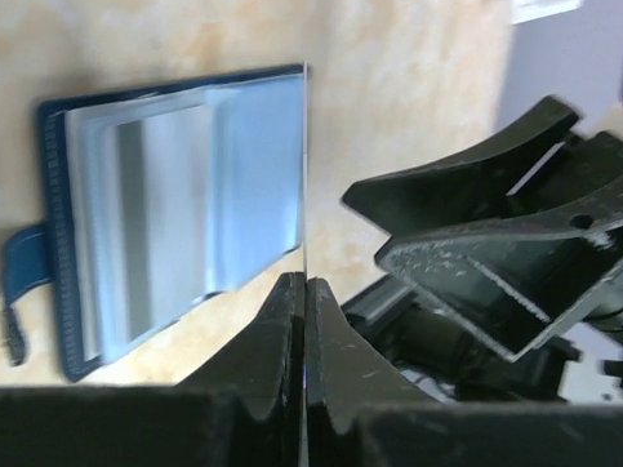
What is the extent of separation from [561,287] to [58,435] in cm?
23.7

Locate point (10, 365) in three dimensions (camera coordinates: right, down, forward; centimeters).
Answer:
(-10.1, 4.4, 18.5)

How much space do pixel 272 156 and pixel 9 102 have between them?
0.131 m

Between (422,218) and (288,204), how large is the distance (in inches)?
2.84

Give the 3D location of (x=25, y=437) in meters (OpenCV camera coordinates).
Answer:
(-0.016, 0.012, 0.031)

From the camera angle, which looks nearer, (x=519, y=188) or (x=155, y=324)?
(x=155, y=324)

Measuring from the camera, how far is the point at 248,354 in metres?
0.090

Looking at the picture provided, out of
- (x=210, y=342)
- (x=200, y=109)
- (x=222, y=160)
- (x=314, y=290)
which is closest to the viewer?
(x=314, y=290)

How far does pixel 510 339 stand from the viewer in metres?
0.241

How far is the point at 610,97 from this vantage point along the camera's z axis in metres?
0.678

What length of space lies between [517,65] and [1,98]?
69.0 cm

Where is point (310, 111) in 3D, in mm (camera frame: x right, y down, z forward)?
(-1, -68, 308)

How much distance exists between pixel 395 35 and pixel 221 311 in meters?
0.222

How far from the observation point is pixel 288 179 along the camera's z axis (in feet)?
0.952

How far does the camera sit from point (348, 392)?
0.243 feet

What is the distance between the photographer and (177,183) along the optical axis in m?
0.216

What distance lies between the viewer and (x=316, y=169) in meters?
0.333

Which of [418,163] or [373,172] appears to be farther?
[418,163]

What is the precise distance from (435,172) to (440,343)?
291mm

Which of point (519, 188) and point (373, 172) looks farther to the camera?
point (373, 172)

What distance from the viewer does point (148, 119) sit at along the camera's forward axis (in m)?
0.194

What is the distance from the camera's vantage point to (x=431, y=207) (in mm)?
266

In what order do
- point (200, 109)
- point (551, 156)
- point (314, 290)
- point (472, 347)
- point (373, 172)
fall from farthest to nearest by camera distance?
point (472, 347), point (373, 172), point (551, 156), point (200, 109), point (314, 290)
